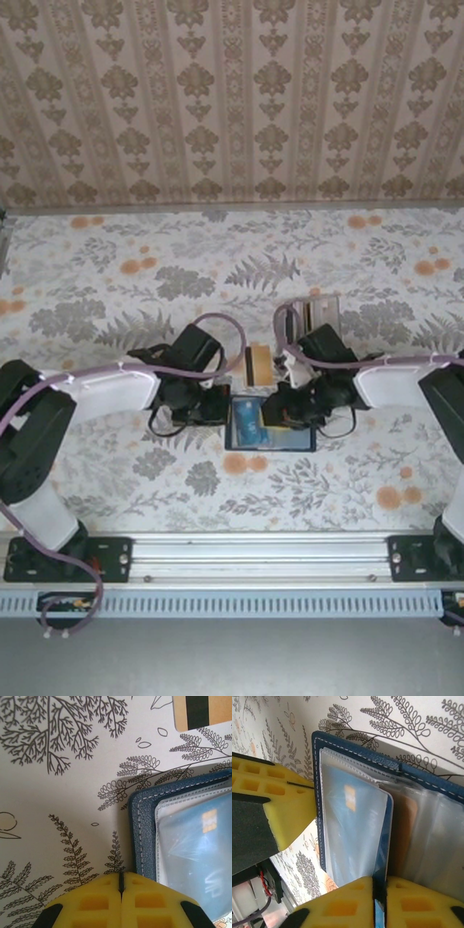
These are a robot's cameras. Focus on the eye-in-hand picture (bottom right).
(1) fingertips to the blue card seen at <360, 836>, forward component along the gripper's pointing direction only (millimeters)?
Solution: 8 mm
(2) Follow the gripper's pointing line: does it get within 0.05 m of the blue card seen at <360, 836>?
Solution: yes
